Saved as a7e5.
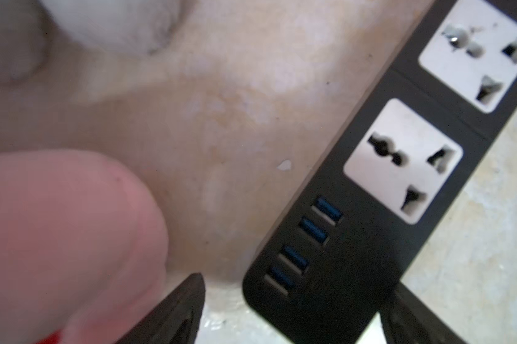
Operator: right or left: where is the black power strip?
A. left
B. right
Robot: B
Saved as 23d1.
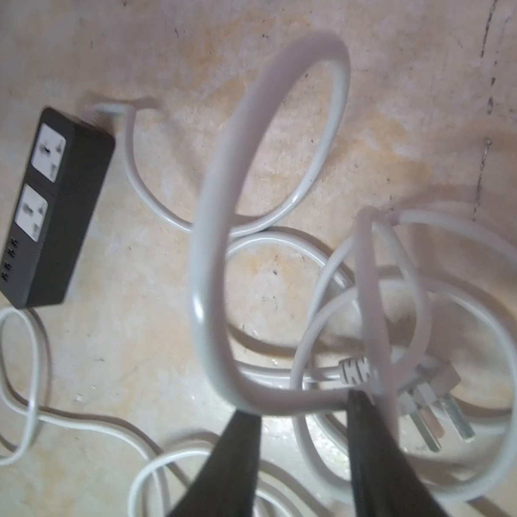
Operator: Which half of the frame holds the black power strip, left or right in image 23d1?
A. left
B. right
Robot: A
